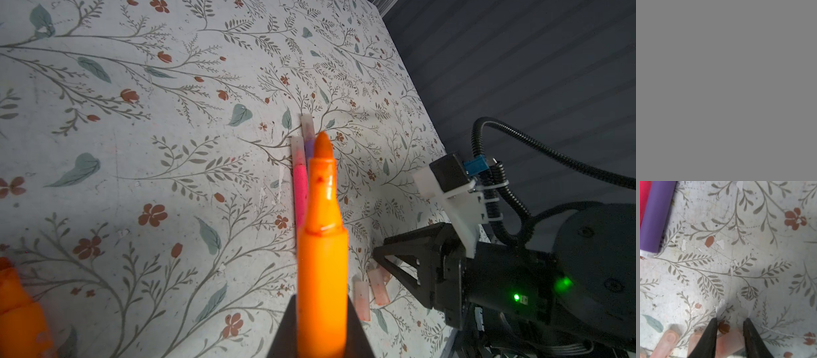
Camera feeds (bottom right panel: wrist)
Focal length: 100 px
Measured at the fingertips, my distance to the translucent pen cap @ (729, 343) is 0.020 m.
